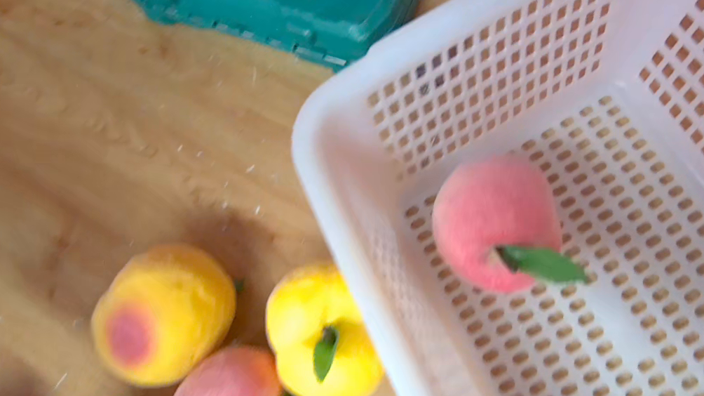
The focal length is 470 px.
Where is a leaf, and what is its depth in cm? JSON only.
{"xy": [542, 262], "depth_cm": 24.6}
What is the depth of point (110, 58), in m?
0.420
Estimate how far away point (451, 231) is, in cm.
25.7
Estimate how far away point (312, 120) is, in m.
0.249
